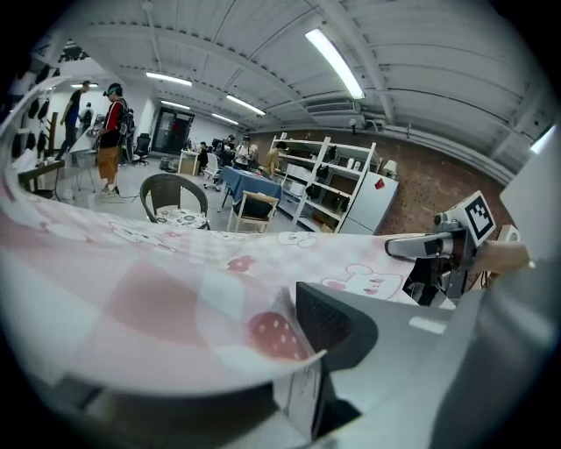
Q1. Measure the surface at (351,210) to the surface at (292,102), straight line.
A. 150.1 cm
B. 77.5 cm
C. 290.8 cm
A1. C

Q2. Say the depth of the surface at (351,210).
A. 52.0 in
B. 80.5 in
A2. B

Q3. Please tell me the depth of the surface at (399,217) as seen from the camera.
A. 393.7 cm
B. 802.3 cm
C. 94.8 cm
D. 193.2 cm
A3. D

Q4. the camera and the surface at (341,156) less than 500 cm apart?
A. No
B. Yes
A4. B

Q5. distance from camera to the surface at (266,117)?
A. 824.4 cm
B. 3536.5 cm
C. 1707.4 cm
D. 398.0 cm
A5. D

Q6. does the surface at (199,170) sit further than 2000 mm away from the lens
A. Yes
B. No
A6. A

